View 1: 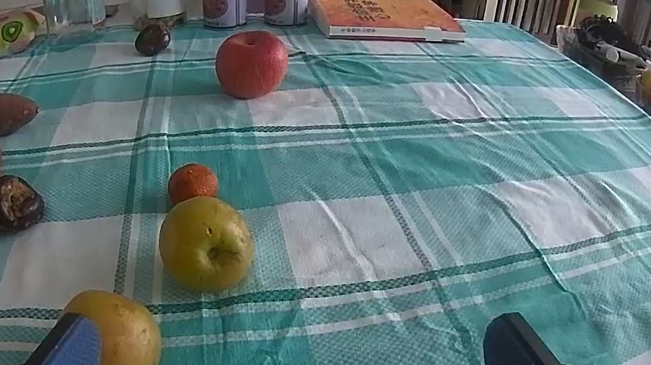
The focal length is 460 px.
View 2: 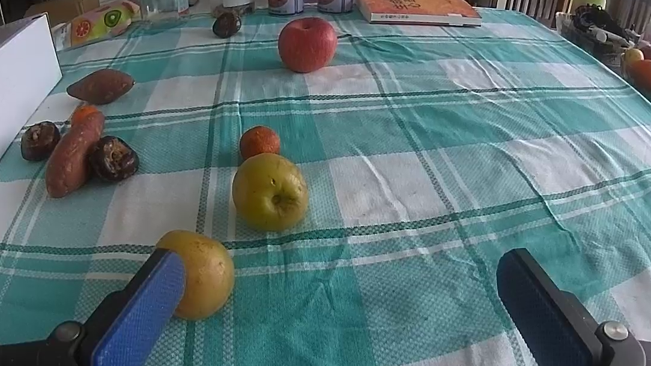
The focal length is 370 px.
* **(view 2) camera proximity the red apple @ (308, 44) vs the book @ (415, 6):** the red apple
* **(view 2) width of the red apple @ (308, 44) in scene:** 7 centimeters
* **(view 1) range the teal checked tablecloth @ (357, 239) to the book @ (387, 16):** 44 centimeters
